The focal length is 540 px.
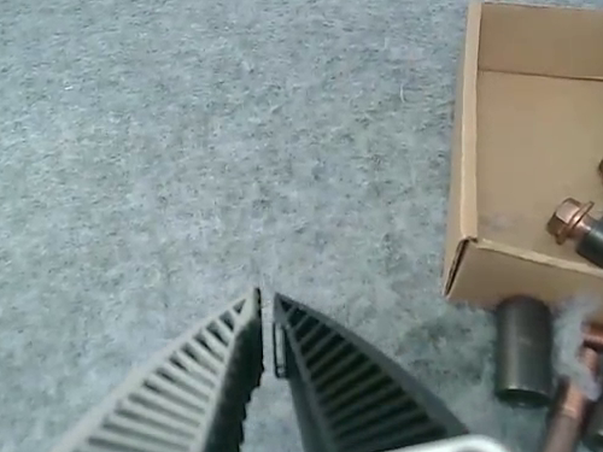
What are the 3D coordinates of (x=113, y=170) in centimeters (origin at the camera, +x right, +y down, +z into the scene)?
(-7.8, -2.3, 23.1)

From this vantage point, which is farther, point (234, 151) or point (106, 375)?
point (234, 151)

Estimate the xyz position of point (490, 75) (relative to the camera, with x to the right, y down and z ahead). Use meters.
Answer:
(0.091, -0.072, 0.257)

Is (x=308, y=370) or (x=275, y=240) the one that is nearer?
(x=308, y=370)

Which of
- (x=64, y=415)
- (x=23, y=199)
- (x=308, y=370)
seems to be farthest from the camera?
(x=23, y=199)

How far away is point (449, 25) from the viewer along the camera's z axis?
0.864ft

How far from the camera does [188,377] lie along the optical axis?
100mm

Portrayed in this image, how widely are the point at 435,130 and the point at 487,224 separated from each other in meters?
0.05

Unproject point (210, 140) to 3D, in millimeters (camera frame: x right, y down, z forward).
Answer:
(-39, -37, 236)

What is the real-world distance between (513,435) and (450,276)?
0.168 ft

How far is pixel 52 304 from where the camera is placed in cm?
20.0

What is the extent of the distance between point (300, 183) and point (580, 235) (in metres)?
0.11

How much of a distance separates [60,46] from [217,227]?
5.66 inches

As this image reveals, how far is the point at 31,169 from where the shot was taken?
236 millimetres

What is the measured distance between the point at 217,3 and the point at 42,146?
116 mm

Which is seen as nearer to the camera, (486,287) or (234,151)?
(486,287)

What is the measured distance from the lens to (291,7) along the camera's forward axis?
277mm

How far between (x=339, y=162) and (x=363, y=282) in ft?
0.18

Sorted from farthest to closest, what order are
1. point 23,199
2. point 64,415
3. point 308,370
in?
point 23,199 > point 64,415 > point 308,370

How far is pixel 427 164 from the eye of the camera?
0.723 feet

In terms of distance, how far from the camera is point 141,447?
85 millimetres

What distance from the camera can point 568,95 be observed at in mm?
248

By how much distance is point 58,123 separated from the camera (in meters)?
0.25
